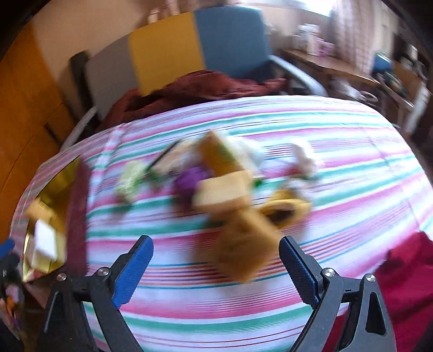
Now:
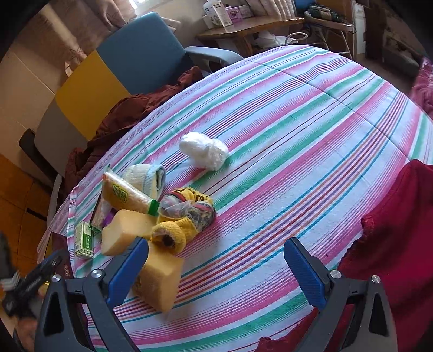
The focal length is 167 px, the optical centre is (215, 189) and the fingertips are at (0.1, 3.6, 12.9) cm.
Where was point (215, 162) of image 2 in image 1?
[310, 172]
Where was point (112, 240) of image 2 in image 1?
[222, 196]
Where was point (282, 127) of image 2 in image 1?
[355, 171]
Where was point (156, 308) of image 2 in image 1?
[235, 278]
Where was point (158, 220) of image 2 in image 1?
[279, 196]
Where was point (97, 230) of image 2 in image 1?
[153, 176]
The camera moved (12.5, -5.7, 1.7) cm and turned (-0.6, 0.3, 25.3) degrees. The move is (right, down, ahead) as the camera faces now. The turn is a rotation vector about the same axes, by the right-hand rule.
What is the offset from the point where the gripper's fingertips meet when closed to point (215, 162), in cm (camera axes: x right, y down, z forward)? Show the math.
Match in image 1: (310, 172)
Lens distortion: too large to triangulate
Depth ≈ 21.2 cm
Right of the camera = (x − centre x) × depth ÷ focal length = (215 − 215) × 21.2 ÷ 167 = 0.0 cm
Down from the camera = (y − centre y) × depth ÷ focal length = (162 − 189) × 21.2 ÷ 167 = -3.4 cm
Offset = (right, down, depth) − fingertips = (0.0, -3.4, 21.2) − (0.1, 3.6, 12.9) = (-0.1, -7.0, 8.3) cm
Between the fingers? no
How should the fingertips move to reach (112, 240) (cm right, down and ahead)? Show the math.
Match in image 1: (222, 196)
Lens distortion: too large to triangulate
Depth ≈ 15.2 cm
Right of the camera ≈ -11.4 cm
Down from the camera ≈ 5.6 cm
Offset = (right, down, depth) − fingertips = (-11.4, 5.6, 15.2) − (0.1, 3.6, 12.9) = (-11.5, 2.0, 2.3) cm
Between the fingers? no
